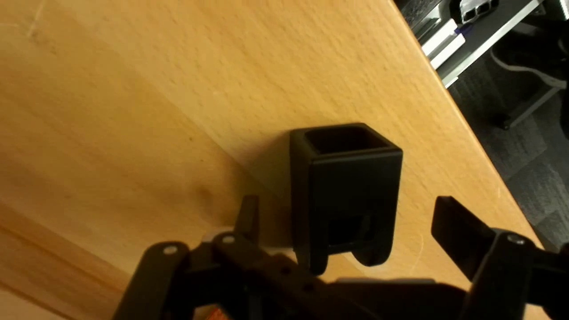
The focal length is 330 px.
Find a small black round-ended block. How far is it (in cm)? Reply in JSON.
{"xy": [346, 160], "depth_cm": 14.6}
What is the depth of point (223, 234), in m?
0.12
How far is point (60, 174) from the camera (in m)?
0.17
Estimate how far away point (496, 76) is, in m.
1.33
